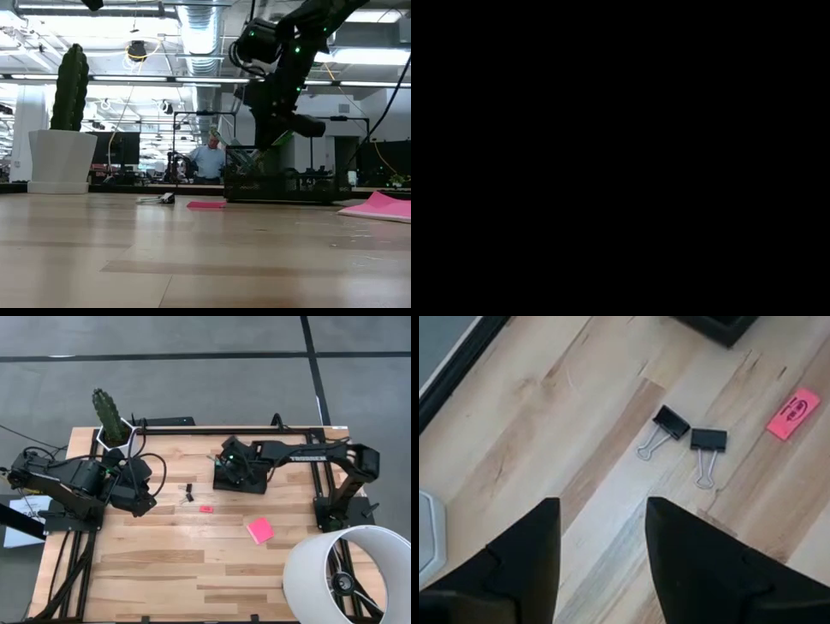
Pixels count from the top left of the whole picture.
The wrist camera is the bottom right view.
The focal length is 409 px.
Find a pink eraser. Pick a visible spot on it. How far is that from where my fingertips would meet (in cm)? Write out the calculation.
Where the fingertips would meet: pixel (606, 518), depth ≈ 11.0 cm
Pink eraser: pixel (793, 414), depth ≈ 37.8 cm
Forward = object depth - fingertip depth = 37.8 - 11.0 = 26.8 cm
Right of the fingertips ≈ 19.9 cm
Down from the fingertips ≈ -4.9 cm
Distance = sqrt(forward^2 + right^2 + down^2) = sqrt(26.8^2 + 19.9^2 + (-4.9)^2) = 33.7 cm
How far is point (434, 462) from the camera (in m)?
0.485
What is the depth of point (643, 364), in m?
0.443
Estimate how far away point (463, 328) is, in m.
1.638
